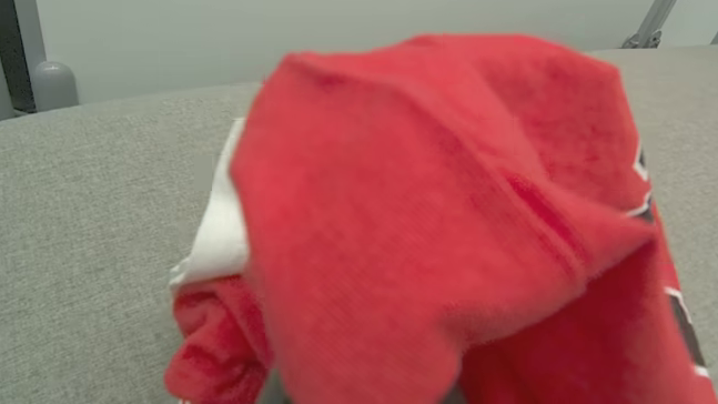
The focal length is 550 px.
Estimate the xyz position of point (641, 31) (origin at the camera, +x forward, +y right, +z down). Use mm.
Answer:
(1083, 567, -342)

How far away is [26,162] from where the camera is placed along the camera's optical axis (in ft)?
0.900

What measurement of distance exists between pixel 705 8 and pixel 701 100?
728 millimetres

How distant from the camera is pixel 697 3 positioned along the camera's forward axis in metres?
1.024

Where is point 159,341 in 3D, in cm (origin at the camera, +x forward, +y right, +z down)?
(19.8, -7.4, 5.1)

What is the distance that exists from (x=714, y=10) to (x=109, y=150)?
3.676ft

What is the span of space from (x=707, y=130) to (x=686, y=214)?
136 mm

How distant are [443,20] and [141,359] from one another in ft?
2.279

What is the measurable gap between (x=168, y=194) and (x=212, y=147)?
0.047 metres

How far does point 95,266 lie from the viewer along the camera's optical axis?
0.222m

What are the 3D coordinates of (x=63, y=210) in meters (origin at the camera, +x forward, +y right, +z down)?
(0.247, -0.134, 0.004)

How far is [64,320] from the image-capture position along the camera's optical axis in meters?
0.202

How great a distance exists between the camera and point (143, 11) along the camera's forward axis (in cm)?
56.4

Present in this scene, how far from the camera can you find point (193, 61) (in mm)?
630

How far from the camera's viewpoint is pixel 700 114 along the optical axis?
1.388 ft

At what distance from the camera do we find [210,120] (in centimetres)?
32.2

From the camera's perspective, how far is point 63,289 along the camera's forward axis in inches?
8.40
